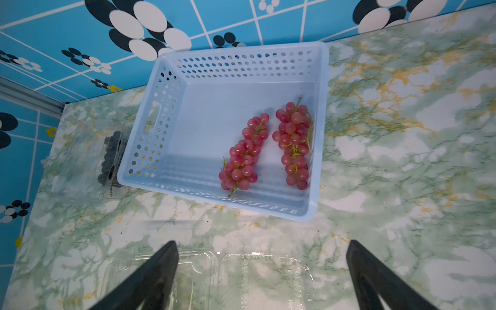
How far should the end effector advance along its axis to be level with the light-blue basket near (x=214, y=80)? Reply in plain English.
For the fingertips to be even with the light-blue basket near (x=214, y=80), the arm must advance 0.362 m.
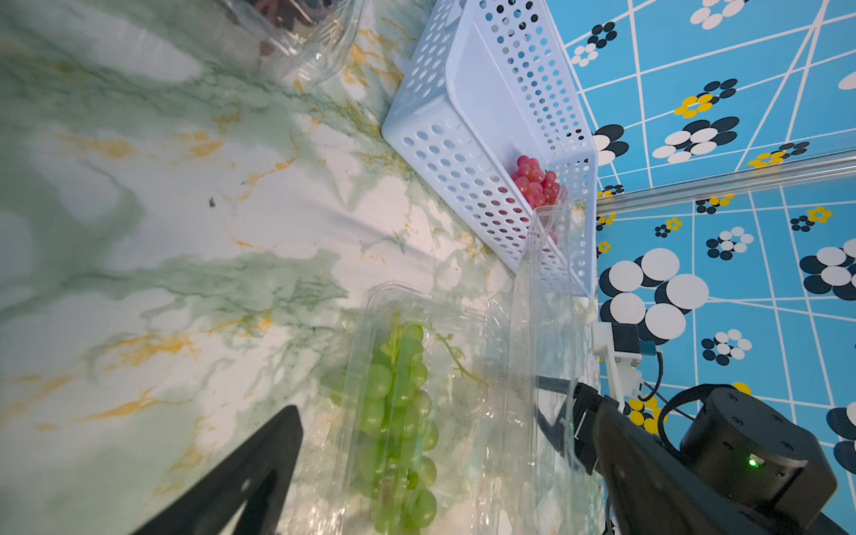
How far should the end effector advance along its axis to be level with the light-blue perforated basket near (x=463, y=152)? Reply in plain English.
For the fingertips to be even with the light-blue perforated basket near (x=463, y=152), the arm must advance 0.174 m.
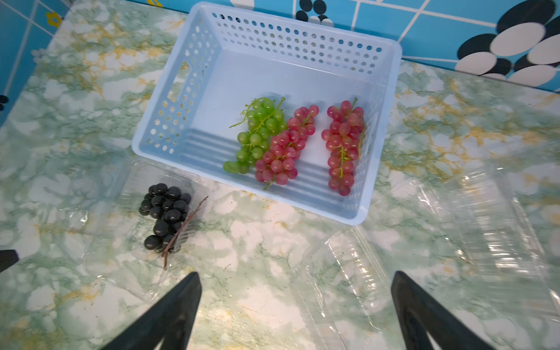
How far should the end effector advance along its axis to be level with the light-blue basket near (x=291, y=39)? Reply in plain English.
For the fingertips to be even with the light-blue basket near (x=291, y=39), the arm must advance 0.332 m.
